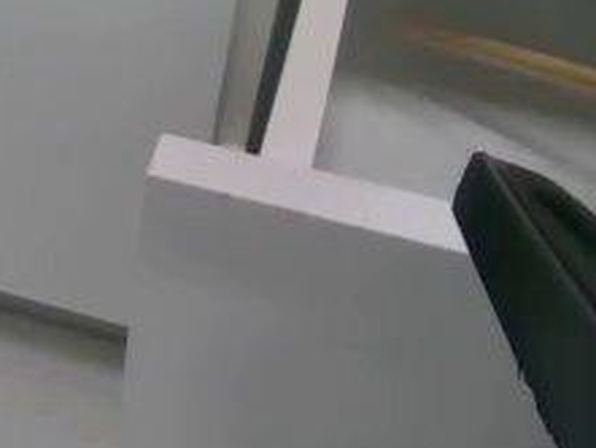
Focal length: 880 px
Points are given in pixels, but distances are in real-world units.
1. Report the point-to-point distance between point (276, 411) and point (432, 427). Round it. Spell it out.
Five centimetres.
2. Say the depth of point (489, 379). Round it. Spell it out.
Twenty-nine centimetres.
3. Could you figure out which of point (581, 114) and point (276, 411) is farther away?
Point (581, 114).
4. Tell me which of point (513, 136) and point (432, 427) is more distant from the lens.
Point (513, 136).
5. Where along the depth axis is point (130, 58), counting from the camera? Round it. Spell it out.
Fifty-two centimetres.
6. How far is point (284, 22) from where the picture was taken? Round it. Spell it out.
Forty-nine centimetres.
